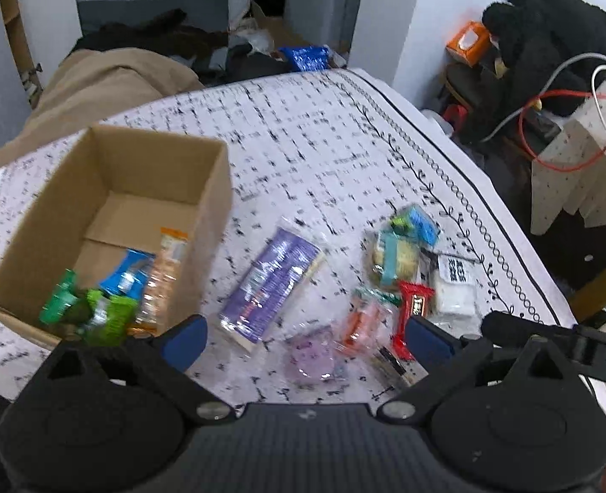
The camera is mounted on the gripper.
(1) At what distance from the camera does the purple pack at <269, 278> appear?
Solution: Around 275 millimetres.
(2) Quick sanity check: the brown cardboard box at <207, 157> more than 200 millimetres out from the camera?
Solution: Yes.
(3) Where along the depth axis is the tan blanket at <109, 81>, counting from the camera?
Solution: Around 581 millimetres.
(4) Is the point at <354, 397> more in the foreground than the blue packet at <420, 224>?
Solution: Yes.
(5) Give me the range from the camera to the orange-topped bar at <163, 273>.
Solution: Around 256 millimetres.
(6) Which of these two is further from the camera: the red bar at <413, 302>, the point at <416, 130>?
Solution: The point at <416, 130>.
